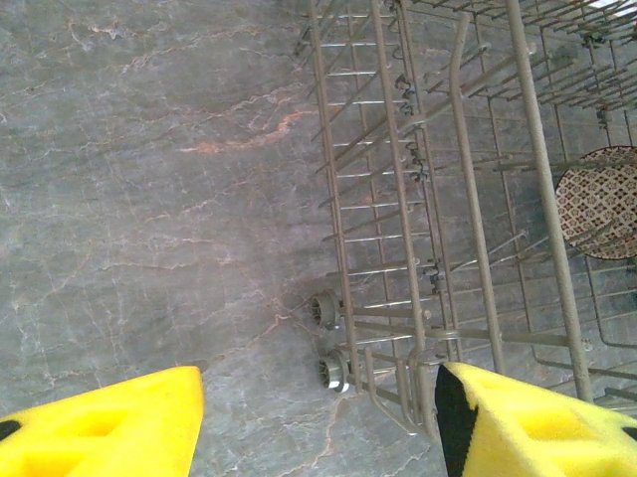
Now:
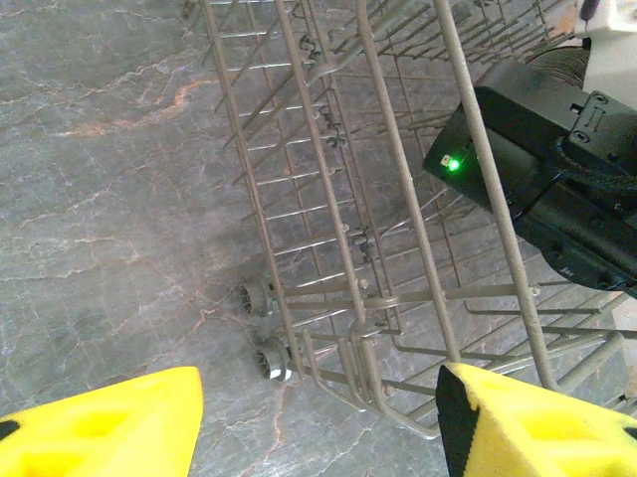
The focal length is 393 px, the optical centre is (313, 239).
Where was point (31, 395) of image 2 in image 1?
[133, 362]
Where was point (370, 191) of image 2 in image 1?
[448, 225]
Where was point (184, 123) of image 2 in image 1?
[283, 147]
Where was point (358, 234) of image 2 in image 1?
[430, 265]
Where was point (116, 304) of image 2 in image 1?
[207, 298]
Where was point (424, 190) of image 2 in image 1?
[503, 230]
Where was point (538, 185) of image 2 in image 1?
moved
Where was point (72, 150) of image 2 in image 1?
[191, 163]
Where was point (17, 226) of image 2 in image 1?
[142, 222]
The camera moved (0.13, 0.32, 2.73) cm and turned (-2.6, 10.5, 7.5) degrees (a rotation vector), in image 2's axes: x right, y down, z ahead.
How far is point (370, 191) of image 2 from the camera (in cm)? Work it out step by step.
Same point in image 1: (448, 225)
Lens distortion: small
With the camera's turn undone = (448, 225) rotated by (2.6, -10.5, -7.5) degrees = (368, 196)
Shift in y = 196 - 191 = 5 px, too small to triangulate
Depth ≈ 41.9 cm
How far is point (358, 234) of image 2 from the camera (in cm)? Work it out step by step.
Same point in image 1: (430, 265)
Lens distortion: small
With the camera's turn undone = (430, 265) rotated by (2.6, -10.5, -7.5) degrees = (356, 236)
Shift in x = 356 - 358 = -2 px, too small to triangulate
Depth ≈ 39.3 cm
